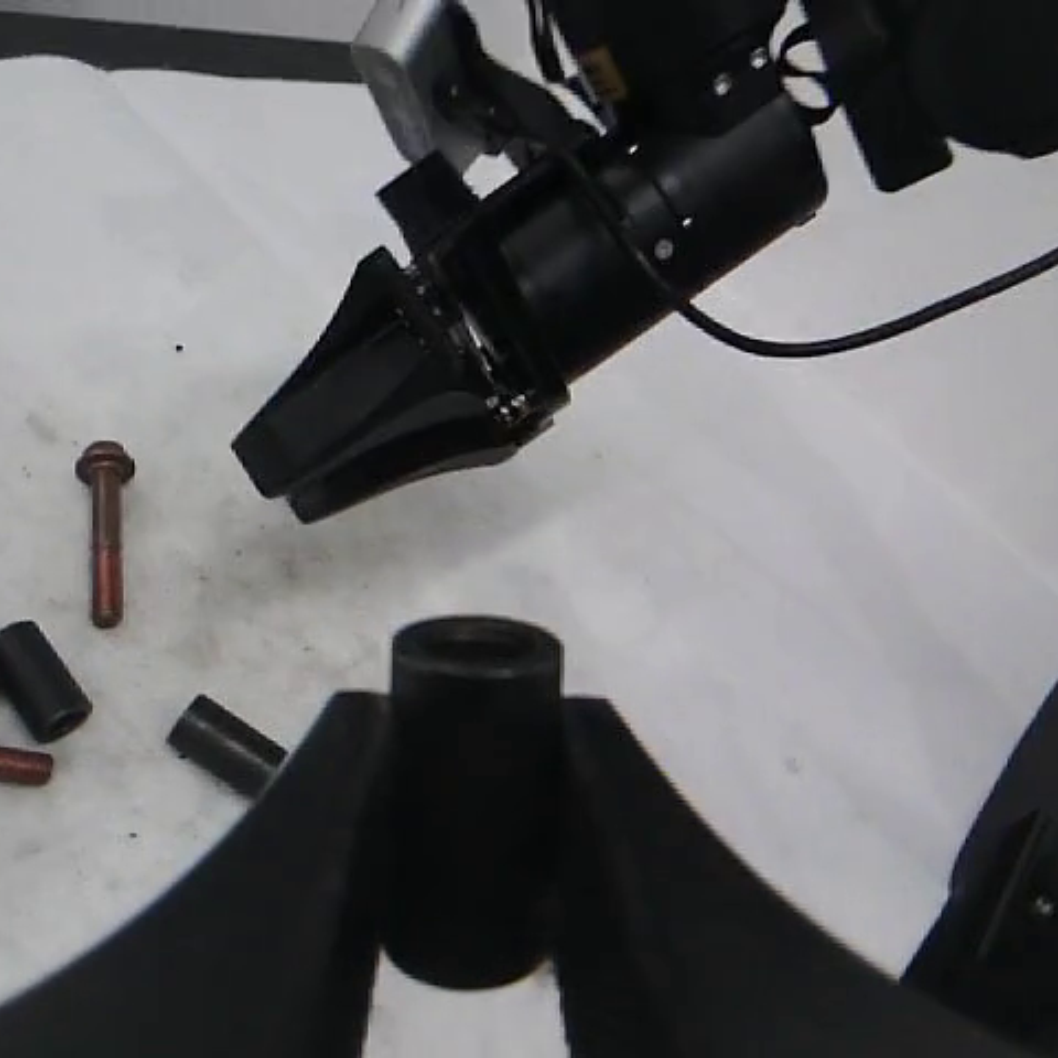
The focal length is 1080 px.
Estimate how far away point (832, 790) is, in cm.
46.3
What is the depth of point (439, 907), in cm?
10.5
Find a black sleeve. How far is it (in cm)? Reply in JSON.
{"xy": [474, 838], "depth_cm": 10.4}
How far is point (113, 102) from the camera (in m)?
0.582
